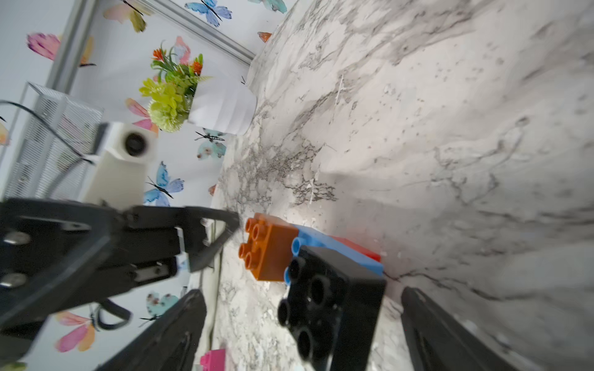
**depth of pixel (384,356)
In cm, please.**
Around 10.6 centimetres.

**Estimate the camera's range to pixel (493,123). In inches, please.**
Around 3.6 inches.

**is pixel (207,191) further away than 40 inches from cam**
No.

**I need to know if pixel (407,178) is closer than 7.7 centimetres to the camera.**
No.

